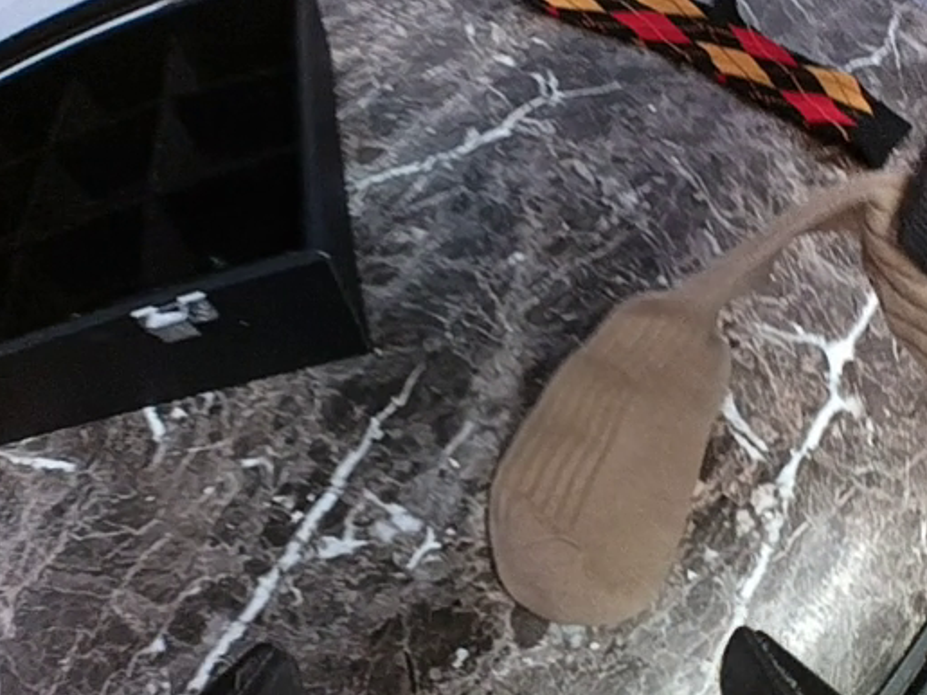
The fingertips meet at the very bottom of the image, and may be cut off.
| the bare marble at (x=542, y=173) vertical displacement from TCP boresight, wrist camera (centimetres) | up by 4 |
| the tan sock at (x=594, y=481) side-to-side offset from the gripper axis (centimetres) | right by 4 |
| gripper move toward the argyle sock at (x=711, y=38) (centimetres) | right by 14 / up by 13 / forward by 36 |
| the bare marble at (x=542, y=173) sideways correction (centimetres) | right by 2 |
| fingers to the tan sock at (x=594, y=481) forward along the tool axis (centimetres) | 14 |
| remaining stroke from the fingertips to the bare marble at (x=542, y=173) (centimetres) | 27 |
